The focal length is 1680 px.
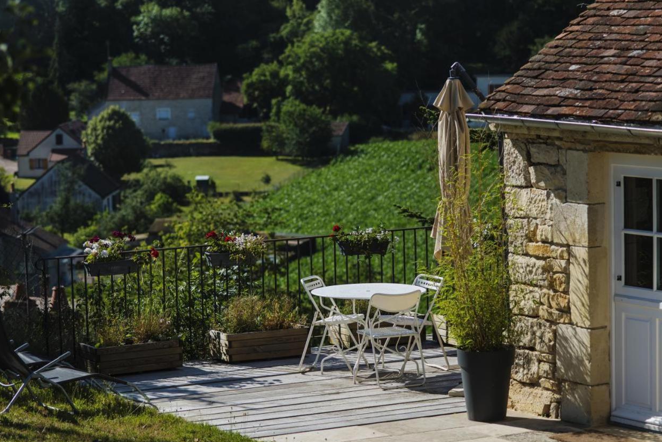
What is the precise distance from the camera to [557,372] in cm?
1165

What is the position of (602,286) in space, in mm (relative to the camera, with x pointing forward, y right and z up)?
(11272, 1824, -441)

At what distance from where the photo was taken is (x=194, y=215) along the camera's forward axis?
3226 cm

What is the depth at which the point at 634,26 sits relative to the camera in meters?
11.9

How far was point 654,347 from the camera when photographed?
35.9 ft

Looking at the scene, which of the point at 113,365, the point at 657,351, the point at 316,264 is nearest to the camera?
the point at 657,351

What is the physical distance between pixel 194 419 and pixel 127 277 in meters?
6.09

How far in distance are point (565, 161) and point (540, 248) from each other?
765mm

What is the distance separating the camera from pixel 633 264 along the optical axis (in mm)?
11206

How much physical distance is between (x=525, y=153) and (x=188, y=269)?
4731 mm

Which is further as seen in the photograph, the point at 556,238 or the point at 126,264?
the point at 126,264

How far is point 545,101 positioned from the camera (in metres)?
11.4

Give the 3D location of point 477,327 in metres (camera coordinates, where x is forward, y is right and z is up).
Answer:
(11.47, 1.00, -0.73)

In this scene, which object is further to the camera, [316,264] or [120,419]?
[316,264]

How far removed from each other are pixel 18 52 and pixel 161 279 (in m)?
12.0

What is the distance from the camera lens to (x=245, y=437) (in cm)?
1063

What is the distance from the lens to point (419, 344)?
43.7 ft

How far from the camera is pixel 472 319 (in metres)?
11.5

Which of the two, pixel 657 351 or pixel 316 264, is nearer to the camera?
pixel 657 351

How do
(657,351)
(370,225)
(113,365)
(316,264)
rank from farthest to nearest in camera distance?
(370,225) > (316,264) > (113,365) > (657,351)

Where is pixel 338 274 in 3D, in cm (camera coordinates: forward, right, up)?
(4462, 19, -143)

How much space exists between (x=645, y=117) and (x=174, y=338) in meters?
5.76

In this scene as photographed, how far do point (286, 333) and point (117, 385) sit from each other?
2.10 metres
